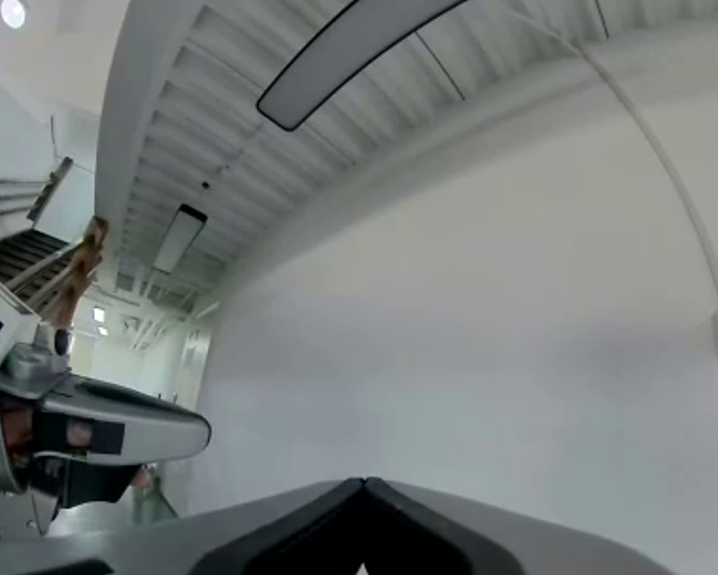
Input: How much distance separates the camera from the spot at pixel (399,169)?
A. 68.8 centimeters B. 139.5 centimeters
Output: B.
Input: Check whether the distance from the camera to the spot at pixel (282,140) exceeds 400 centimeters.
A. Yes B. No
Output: B.
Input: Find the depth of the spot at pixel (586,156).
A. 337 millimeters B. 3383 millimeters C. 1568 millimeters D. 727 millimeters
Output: D.
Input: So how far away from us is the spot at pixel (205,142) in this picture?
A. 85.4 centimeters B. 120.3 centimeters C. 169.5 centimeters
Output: C.
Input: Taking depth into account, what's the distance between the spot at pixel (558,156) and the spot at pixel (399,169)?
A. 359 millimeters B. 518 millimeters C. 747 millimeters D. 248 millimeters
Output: C.
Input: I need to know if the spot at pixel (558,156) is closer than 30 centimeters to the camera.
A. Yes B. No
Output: B.
